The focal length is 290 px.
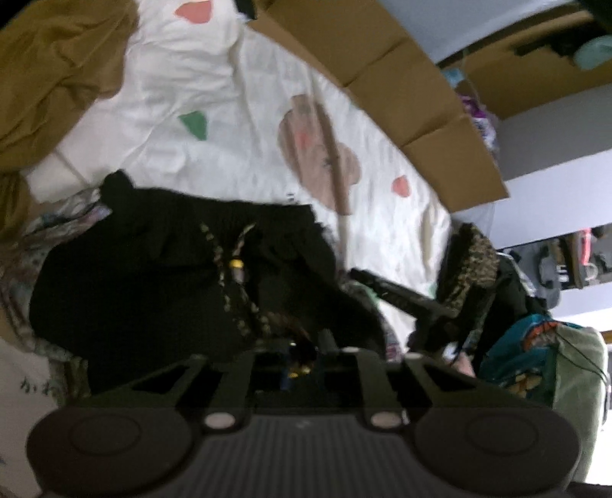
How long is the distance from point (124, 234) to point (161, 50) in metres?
0.315

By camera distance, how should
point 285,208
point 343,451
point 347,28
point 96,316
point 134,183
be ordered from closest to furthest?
point 343,451 → point 96,316 → point 134,183 → point 285,208 → point 347,28

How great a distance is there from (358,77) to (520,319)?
78.1 centimetres

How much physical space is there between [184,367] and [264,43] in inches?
23.79

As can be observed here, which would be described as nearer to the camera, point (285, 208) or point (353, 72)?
point (285, 208)

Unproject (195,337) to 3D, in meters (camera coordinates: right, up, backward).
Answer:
(-0.117, -0.082, -0.289)

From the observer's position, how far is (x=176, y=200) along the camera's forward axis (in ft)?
1.012

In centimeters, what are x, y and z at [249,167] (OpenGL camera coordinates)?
(-7.6, 13.8, -39.0)

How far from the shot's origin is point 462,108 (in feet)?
1.601

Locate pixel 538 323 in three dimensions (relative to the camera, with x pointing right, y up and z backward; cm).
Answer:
(67.3, -17.1, -57.3)

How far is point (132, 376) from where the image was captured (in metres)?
0.235

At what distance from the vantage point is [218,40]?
1.230 ft

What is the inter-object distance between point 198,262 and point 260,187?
15.1 cm

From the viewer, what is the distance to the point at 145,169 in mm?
304

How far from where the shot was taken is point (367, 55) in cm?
51.6

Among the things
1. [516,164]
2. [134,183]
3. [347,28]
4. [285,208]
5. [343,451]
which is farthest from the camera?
[516,164]

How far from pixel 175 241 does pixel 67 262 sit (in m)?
0.128

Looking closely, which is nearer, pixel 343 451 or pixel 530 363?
pixel 343 451

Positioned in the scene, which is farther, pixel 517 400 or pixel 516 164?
pixel 516 164

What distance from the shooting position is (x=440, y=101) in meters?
0.508

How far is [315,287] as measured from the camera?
38.0 cm

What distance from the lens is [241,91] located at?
15.73 inches

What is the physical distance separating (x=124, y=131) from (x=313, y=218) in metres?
0.303
